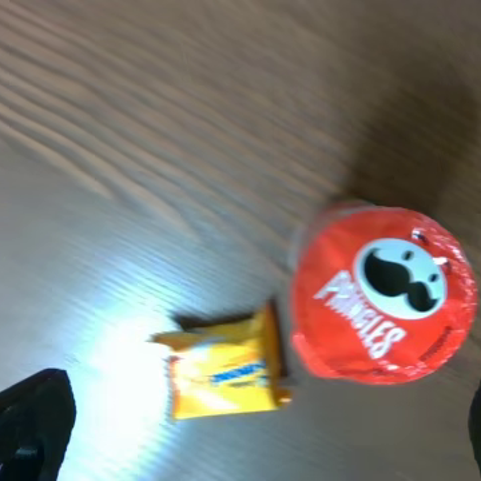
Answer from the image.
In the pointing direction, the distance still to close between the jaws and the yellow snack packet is 120 millimeters.
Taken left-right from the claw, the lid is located 45 millimeters to the right.
